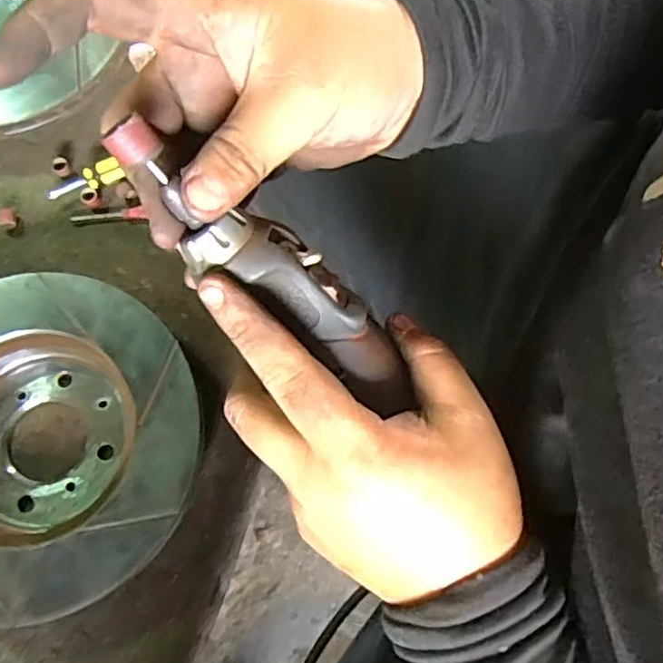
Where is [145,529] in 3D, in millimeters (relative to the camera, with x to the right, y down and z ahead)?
(-135, 142, 460)

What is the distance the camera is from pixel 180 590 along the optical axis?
1.622 feet

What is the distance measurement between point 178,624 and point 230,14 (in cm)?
44.9

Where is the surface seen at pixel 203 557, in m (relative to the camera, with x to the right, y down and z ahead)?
(-0.100, 0.175, 0.499)

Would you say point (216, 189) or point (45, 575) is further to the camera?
point (45, 575)

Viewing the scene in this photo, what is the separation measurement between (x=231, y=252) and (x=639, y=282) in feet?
0.411

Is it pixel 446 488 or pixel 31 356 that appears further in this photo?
pixel 31 356

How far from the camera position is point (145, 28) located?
0.193m

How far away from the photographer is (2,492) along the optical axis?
496mm

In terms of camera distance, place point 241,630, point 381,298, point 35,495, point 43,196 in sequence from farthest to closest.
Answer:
point 241,630 → point 43,196 → point 35,495 → point 381,298

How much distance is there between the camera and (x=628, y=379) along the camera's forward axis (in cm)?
19.2

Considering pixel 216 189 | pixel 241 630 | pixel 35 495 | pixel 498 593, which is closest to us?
pixel 216 189

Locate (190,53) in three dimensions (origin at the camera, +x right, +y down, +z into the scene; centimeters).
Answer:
(-4.6, -9.0, 20.1)

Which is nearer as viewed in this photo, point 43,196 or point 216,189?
point 216,189

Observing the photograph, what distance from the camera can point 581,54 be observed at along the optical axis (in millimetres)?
242

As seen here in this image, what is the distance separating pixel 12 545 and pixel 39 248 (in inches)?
10.10

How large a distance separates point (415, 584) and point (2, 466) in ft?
1.295

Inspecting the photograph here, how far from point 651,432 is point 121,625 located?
0.437 meters

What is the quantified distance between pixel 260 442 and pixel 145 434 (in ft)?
0.876

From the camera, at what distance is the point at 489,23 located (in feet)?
0.722

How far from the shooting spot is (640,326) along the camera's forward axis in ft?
0.623

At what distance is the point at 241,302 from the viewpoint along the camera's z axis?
20.4 centimetres

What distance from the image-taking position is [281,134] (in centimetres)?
19.7
